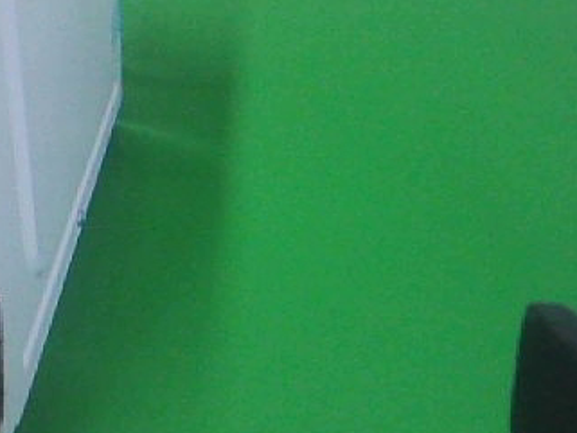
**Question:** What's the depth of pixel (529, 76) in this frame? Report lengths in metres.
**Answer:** 0.619 m.

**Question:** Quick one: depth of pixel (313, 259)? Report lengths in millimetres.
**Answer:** 465 mm.

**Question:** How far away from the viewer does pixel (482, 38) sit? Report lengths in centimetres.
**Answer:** 65.8 cm.

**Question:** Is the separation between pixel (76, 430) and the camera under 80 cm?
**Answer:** Yes.

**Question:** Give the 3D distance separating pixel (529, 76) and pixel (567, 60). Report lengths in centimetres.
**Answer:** 4.2 cm.

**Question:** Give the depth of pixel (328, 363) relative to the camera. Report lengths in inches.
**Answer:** 16.4 in.

